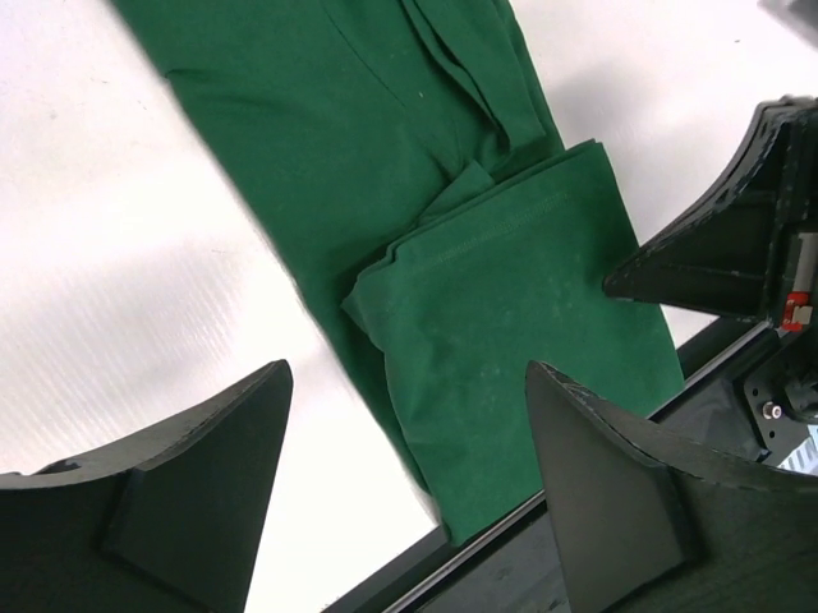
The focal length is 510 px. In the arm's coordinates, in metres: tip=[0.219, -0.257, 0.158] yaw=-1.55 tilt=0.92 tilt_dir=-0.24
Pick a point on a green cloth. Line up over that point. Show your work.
Green cloth: pixel (381, 130)
Where the gripper would land: (311, 336)
Gap right in the picture ≈ 0.038 m
Gap up in the picture ≈ 0.118 m
Picture right, in the arm's axes = (cos(yaw), sin(yaw)) = (cos(-1.55), sin(-1.55)) = (0.021, -1.000)
Picture up, in the arm's axes = (-sin(yaw), cos(yaw)) = (1.000, 0.021)
Move = gap right * picture right + gap up * picture up = 0.038 * (0.021, -1.000) + 0.118 * (1.000, 0.021) = (0.119, -0.036) m
Goal = tip + move = (0.219, -0.257) + (0.119, -0.036) = (0.338, -0.293) m
Length of the move = sqrt(0.119^2 + (-0.036)^2) = 0.124 m
Already lined up (within 0.02 m)? 0.124 >= 0.02, so no
